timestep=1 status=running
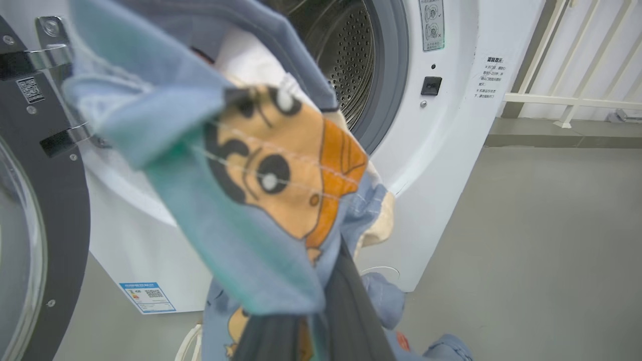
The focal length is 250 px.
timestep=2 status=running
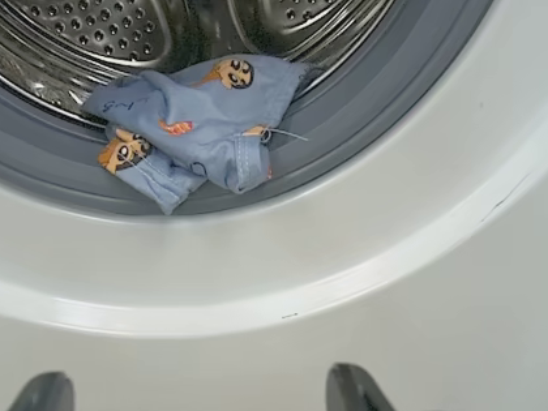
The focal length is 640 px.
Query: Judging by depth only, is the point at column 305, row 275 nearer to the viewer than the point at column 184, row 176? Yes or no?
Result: no
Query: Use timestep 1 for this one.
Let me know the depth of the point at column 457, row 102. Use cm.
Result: Approximately 29.3 cm.
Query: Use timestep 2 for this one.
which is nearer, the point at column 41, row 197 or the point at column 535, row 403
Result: Closer: the point at column 41, row 197
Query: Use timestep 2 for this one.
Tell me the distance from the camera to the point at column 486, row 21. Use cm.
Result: It's roughly 31.2 cm from the lens.
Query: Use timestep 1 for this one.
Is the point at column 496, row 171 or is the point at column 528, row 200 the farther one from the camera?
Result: Farther: the point at column 496, row 171
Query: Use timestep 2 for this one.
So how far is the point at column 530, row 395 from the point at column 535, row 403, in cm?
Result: Somewhere around 1.2 cm.
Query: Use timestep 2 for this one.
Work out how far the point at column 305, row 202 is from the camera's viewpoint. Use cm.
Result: About 35.7 cm from the camera.
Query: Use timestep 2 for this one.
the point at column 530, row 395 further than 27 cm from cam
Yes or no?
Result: yes
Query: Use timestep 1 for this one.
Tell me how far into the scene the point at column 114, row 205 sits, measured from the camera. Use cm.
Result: The camera is 30.9 cm from the point at column 114, row 205.
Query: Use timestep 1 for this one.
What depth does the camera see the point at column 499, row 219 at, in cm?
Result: I'd estimate 76.6 cm.
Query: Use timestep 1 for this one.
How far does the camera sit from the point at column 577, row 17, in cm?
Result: It's roughly 100.5 cm from the lens.
